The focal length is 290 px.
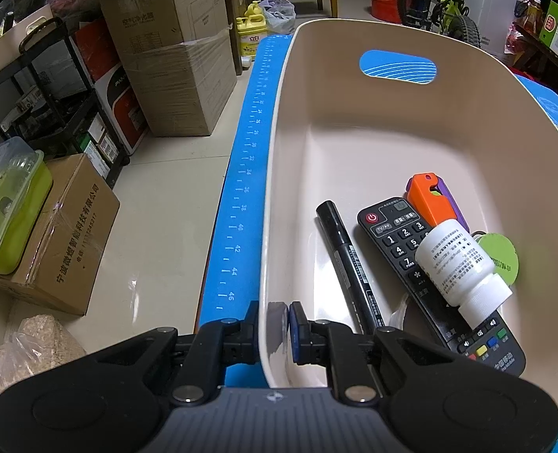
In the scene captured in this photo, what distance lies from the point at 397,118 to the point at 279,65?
19.8cm

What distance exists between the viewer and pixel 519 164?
0.184 metres

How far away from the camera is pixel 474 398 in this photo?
0.047 metres

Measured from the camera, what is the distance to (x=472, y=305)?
0.432 ft

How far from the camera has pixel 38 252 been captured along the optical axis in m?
0.505

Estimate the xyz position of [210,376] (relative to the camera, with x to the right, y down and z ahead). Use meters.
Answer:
(-0.017, 0.036, 0.063)

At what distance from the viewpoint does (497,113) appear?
0.204 metres

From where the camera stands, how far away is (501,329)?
0.135 metres

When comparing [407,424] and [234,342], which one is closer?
[407,424]

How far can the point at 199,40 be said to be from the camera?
732 mm

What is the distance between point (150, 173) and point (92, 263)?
14.50 inches

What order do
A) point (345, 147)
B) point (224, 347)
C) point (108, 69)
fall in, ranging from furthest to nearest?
point (108, 69), point (345, 147), point (224, 347)

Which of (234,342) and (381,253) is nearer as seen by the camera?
(234,342)

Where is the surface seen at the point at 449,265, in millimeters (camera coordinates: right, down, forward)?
(94, 21, 141)

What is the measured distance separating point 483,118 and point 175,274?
2.377 feet

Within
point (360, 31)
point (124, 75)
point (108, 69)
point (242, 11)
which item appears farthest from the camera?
point (242, 11)

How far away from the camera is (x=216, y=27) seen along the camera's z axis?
81.9 cm

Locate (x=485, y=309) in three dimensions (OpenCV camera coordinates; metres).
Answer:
(0.114, 0.044, 0.126)

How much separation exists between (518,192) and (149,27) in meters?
0.889

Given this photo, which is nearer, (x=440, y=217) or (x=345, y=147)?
(x=440, y=217)

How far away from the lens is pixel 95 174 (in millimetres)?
709

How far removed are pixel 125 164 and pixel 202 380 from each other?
1.067 metres

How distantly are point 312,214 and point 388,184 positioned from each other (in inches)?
3.11
